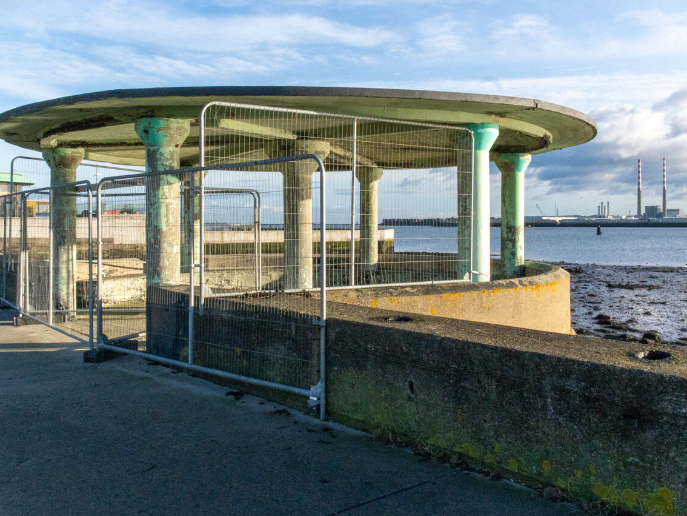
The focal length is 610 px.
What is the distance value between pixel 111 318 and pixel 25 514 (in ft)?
23.1

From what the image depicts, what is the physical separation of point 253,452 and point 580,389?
2484 millimetres

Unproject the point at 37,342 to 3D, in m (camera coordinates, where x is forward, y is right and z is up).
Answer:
(9.24, -4.63, -1.28)

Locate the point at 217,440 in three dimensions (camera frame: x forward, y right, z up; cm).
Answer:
(504, -103, -149)

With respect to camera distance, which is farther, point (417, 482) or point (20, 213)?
point (20, 213)

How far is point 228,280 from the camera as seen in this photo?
29.5 feet

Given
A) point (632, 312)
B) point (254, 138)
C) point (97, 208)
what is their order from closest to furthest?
point (97, 208) < point (254, 138) < point (632, 312)

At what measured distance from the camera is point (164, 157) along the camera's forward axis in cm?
963

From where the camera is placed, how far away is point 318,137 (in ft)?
39.6

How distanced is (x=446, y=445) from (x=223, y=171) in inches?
162

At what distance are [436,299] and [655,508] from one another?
15.5 feet

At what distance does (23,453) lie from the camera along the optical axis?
4.76m

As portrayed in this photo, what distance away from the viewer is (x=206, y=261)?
8.39 m

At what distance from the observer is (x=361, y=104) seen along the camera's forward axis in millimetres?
9453

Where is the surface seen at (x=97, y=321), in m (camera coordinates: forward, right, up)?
(8.02, -3.23, -0.83)

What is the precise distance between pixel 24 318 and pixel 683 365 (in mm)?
10782

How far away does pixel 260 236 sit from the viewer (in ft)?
31.7

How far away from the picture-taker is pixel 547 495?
3819 mm

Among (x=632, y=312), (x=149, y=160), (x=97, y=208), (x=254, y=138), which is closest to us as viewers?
(x=97, y=208)

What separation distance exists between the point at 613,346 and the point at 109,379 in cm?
540

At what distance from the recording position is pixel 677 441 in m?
3.28

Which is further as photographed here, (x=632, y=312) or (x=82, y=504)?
(x=632, y=312)

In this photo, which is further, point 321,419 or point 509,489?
point 321,419
